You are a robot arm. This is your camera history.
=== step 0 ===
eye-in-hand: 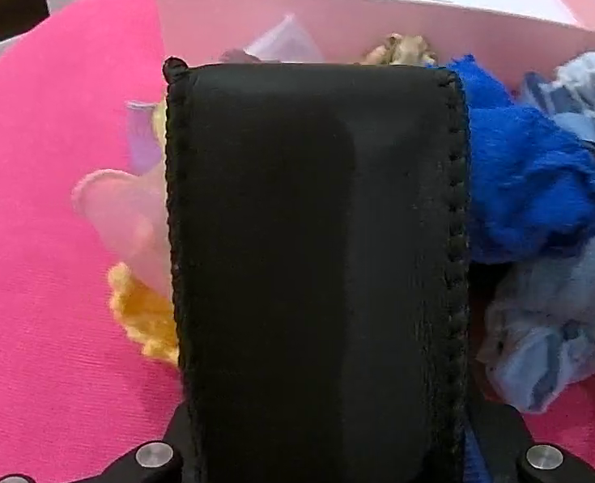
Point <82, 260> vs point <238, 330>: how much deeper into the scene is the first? Subtracting the depth of point <238, 330> from that of point <82, 260> gives 119 mm.
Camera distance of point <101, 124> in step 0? The z-distance from the camera to point <101, 124> in step 0 is 237 mm.
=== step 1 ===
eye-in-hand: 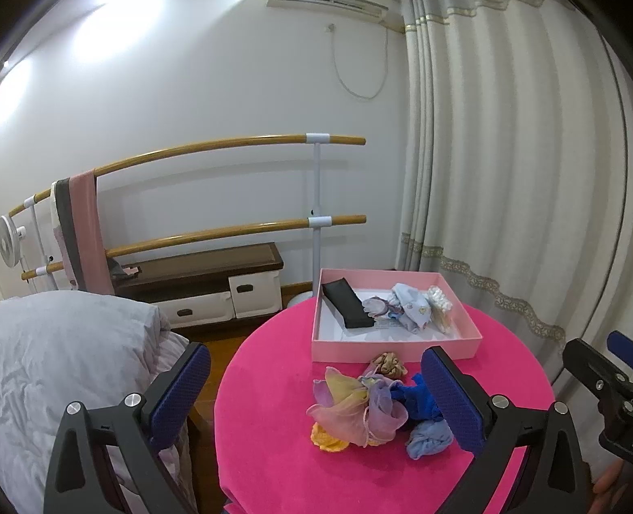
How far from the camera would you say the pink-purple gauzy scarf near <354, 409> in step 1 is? Looking through the camera, the pink-purple gauzy scarf near <354, 409> in step 1 is about 245 mm away.
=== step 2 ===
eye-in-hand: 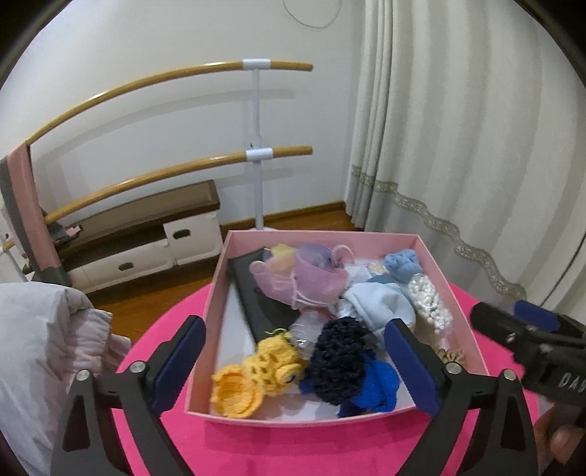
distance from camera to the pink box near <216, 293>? The camera is separated from the pink box near <216, 293> by 292 mm.
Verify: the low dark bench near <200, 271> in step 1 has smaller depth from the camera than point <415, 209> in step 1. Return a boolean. True
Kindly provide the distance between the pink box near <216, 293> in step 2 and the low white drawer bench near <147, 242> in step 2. The distance separating the pink box near <216, 293> in step 2 and the low white drawer bench near <147, 242> in step 2 is roughly 1003 mm.
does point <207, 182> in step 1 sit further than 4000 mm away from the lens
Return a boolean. False
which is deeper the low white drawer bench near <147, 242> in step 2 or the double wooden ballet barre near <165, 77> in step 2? Out of the low white drawer bench near <147, 242> in step 2 and the double wooden ballet barre near <165, 77> in step 2, the one further from the camera is the low white drawer bench.
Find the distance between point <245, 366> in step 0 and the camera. In camera coordinates, point <245, 366> in step 0 has a depth of 71 mm.
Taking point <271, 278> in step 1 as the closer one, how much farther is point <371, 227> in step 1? The range offset of point <371, 227> in step 1 beyond point <271, 278> in step 1 is 473 mm.
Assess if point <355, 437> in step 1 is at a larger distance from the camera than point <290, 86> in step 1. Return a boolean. False
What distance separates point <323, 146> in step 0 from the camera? Point <323, 146> in step 0 appears at a camera distance of 70 mm.
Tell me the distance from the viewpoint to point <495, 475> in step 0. Point <495, 475> in step 0 sits 73 mm from the camera.
